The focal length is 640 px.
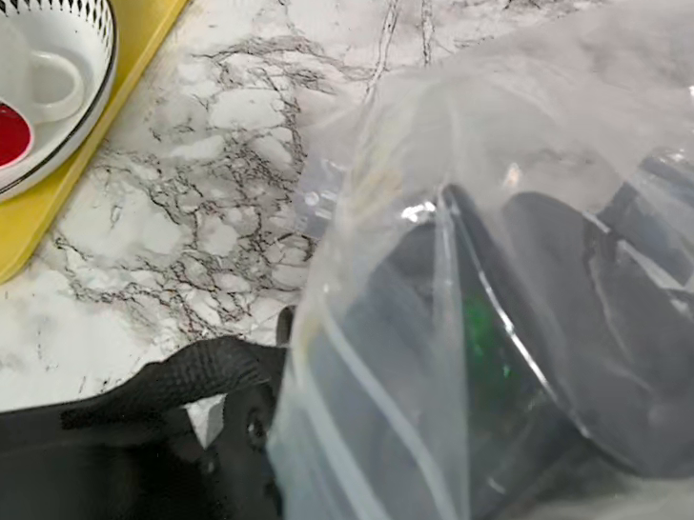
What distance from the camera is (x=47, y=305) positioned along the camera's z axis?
0.456m

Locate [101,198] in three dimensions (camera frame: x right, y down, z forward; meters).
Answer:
(-0.164, -0.042, 0.477)

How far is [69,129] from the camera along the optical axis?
478mm

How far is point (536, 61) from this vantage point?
39.2 centimetres

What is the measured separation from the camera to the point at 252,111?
0.472 m

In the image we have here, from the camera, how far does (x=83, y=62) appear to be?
50.7cm

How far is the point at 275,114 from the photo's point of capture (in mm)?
465

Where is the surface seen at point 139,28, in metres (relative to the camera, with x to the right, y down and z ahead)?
(-0.155, -0.170, 0.525)

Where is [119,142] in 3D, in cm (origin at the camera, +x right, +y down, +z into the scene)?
(-15.8, -8.1, 49.1)

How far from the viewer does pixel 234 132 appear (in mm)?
469

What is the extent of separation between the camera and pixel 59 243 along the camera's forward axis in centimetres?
47.2

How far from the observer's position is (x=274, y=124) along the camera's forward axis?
463 mm
